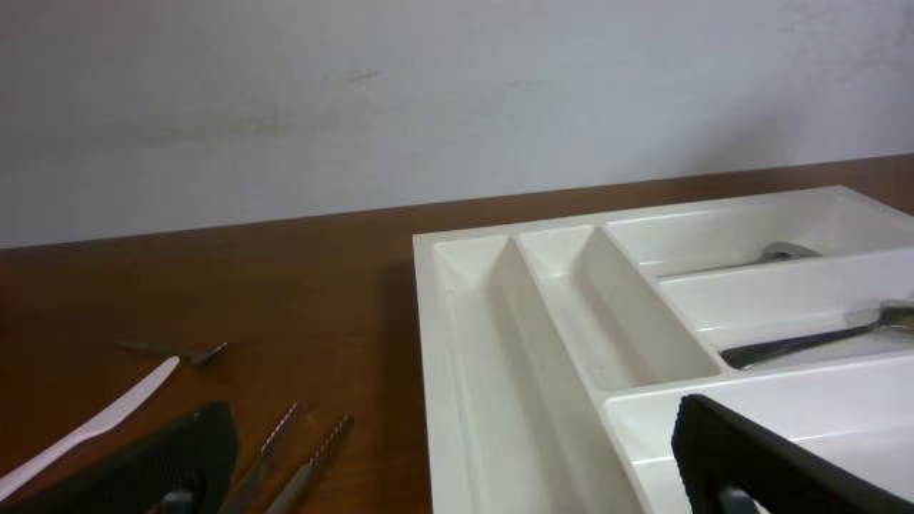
To carry something from the knife at pixel (303,479) over to the spoon at pixel (747,356), which direction in the camera image does the arm travel, right or left?
Answer: right
To set a cup at the far right of the pair in the image, next to which object should it go, the spoon at pixel (747,356) or the knife at pixel (303,479)?
Answer: the spoon
